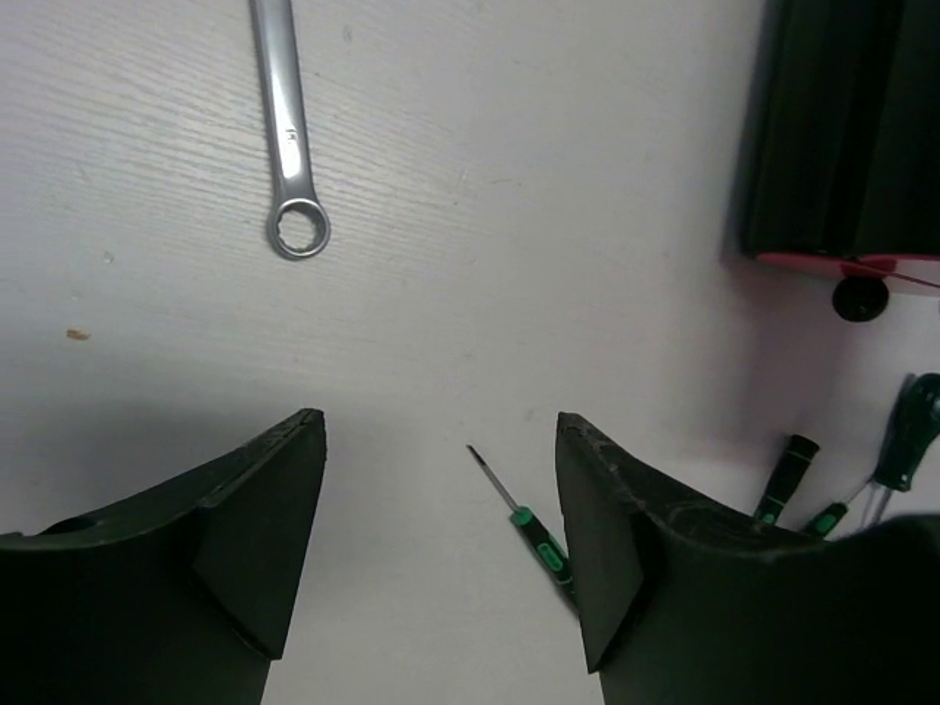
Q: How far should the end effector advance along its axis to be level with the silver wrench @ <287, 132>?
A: around 12.2 centimeters
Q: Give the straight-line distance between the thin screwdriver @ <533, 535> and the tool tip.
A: around 17.5 centimeters
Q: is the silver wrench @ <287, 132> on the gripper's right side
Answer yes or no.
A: no
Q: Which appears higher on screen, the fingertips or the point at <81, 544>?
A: the fingertips
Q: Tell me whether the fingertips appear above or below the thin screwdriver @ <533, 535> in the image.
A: above
